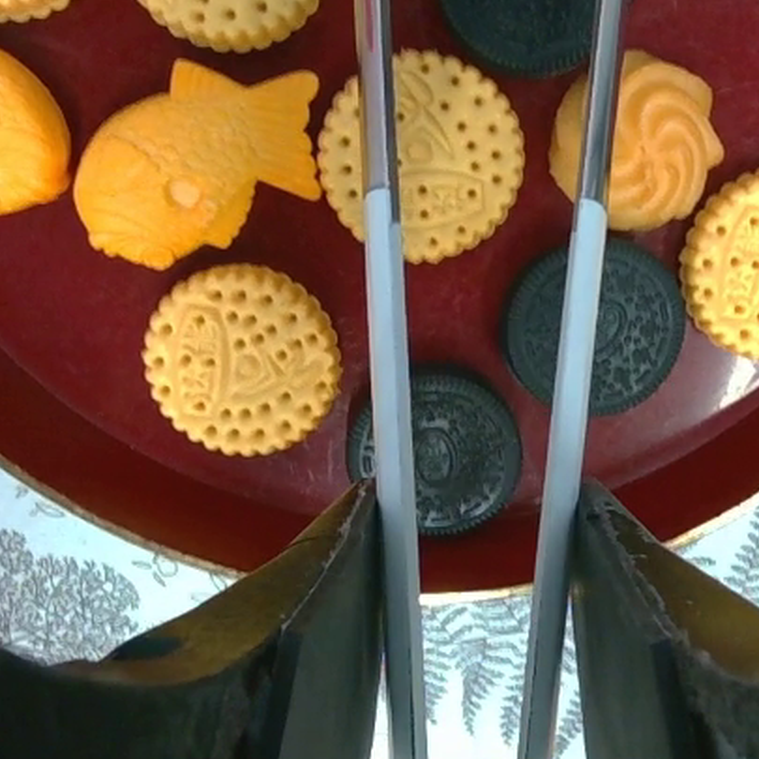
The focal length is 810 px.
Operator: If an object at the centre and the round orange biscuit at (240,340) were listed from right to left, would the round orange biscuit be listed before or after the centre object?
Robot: after
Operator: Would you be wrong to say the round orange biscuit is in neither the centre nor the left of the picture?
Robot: yes
